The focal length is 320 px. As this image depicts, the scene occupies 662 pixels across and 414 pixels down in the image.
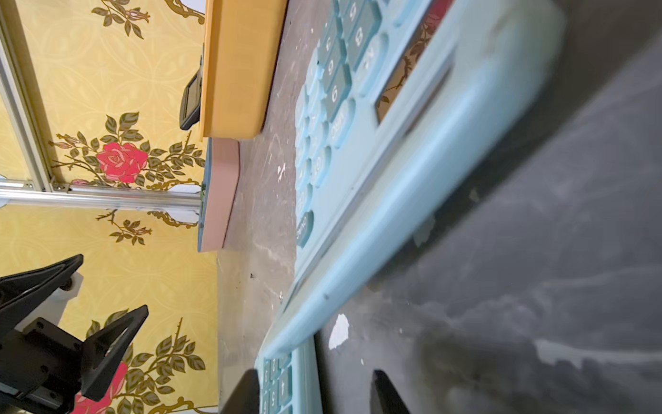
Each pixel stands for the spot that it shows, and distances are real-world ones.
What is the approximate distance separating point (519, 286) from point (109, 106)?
0.813 m

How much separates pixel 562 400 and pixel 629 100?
0.057 meters

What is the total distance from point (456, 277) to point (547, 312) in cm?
2.4

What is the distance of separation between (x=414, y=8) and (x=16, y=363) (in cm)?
34.7

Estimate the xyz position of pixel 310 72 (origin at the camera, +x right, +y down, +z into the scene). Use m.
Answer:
(-0.011, -0.064, 0.162)

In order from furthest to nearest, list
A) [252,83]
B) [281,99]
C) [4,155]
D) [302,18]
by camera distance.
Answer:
[4,155]
[252,83]
[281,99]
[302,18]

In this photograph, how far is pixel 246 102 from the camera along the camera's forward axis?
0.315m

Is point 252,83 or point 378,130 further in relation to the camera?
point 252,83

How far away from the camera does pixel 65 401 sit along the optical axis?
0.269 meters

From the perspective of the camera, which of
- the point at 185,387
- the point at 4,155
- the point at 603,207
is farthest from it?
the point at 4,155

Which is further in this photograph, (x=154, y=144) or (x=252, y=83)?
(x=154, y=144)

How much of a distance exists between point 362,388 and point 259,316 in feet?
0.542

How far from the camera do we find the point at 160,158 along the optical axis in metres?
0.782

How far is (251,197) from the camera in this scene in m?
0.375

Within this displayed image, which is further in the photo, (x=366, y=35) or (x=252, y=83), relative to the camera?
(x=252, y=83)

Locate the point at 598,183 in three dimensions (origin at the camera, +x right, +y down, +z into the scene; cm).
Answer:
(5.3, -0.4, 6.8)

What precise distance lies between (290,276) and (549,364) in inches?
6.26

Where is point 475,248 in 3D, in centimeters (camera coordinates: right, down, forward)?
(3.9, 1.1, 9.1)

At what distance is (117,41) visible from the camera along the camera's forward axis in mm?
574

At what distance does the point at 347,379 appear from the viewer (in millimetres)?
139

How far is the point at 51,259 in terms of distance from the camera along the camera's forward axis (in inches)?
26.69

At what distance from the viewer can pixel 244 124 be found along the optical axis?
0.329m

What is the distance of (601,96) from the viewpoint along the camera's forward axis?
0.225 ft
